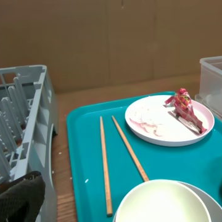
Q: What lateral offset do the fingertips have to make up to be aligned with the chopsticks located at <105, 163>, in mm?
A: 60 mm to the left
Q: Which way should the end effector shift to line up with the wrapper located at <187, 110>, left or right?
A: right
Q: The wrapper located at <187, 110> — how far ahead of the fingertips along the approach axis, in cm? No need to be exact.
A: 31 cm
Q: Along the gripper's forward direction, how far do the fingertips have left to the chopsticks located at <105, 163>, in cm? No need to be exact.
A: 19 cm
